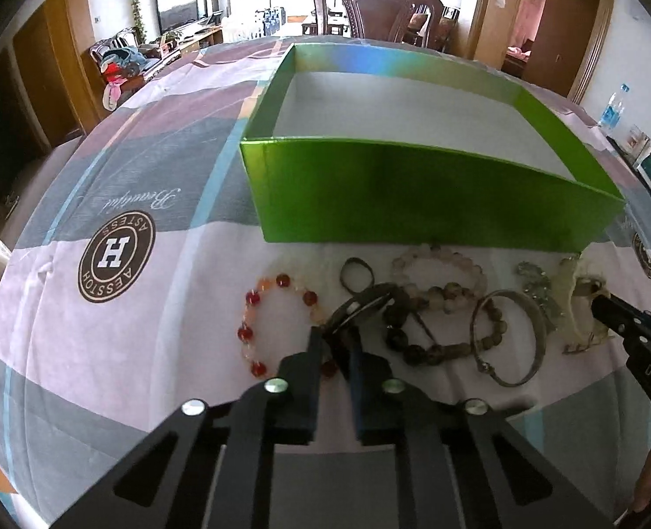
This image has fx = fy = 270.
Which has the larger distance to the camera, the spot at <132, 112> or the spot at <367, 459>? Reply in plain English.
Answer:
The spot at <132, 112> is further.
Is the spot at <212, 226> farther from the camera than the spot at <347, 480>?
Answer:
yes
Which is further off, the spot at <334, 404> or the spot at <202, 86>? Reply in plain English.
Answer:
It would be the spot at <202, 86>.
the depth at the spot at <481, 147> (cm)? Reply in plain English.
Answer:
About 23 centimeters from the camera.
Distance between the spot at <481, 147> and the spot at <347, 480> please
Give it in cm. Reply in plain English.
Answer:
It comes to 30 centimeters.
Between the spot at <334, 404> and the spot at <132, 112>, what's the distance (cm)? Reply in plain English.
Answer:
The distance is about 47 centimeters.
